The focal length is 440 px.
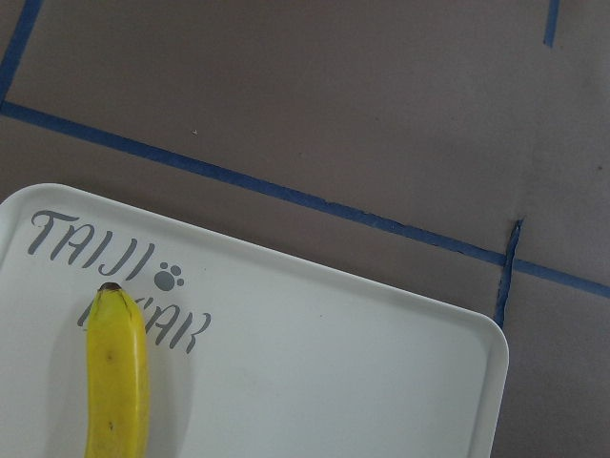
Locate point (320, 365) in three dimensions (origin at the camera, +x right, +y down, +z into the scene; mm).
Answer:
(11, 98, 324)

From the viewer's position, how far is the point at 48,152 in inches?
11.62

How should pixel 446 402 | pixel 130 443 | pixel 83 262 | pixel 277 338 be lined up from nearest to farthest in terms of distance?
pixel 130 443, pixel 83 262, pixel 277 338, pixel 446 402

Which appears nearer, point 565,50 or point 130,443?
point 130,443

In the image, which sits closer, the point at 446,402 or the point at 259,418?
the point at 259,418

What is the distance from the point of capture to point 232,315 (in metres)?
0.312

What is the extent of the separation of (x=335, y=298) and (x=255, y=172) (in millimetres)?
111

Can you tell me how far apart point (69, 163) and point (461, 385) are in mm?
332

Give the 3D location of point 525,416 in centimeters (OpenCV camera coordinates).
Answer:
(18.1, 15.2, 36.4)

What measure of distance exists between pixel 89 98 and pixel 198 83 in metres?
0.075

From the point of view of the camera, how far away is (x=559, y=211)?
1.286 feet

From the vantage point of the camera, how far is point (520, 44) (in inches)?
15.71

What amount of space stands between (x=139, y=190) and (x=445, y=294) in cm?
24.6

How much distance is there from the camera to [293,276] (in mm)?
325

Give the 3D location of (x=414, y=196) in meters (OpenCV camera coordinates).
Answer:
(0.088, -0.029, 0.358)

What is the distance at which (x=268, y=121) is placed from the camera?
335mm

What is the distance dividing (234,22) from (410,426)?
1.094 ft

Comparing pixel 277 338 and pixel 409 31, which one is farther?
pixel 409 31

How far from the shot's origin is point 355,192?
34.6 centimetres

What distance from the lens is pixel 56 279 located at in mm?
287

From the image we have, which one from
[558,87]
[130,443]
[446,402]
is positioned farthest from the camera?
[558,87]

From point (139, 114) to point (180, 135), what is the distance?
0.031 m

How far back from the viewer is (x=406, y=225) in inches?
13.95
